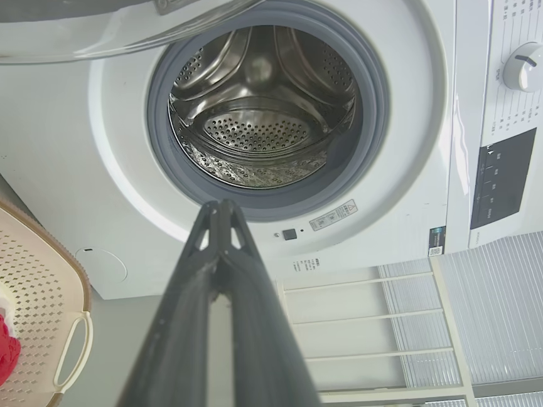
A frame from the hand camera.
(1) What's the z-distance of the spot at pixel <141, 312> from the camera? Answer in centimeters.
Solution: 83.0 centimeters.
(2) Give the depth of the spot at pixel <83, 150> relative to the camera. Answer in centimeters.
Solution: 44.6 centimeters.
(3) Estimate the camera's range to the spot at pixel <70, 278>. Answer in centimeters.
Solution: 47.0 centimeters.
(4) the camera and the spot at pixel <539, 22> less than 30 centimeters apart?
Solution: No.
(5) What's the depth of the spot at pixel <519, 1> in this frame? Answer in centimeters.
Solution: 36.7 centimeters.
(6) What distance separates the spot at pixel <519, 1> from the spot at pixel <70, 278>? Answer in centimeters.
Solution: 72.1 centimeters.
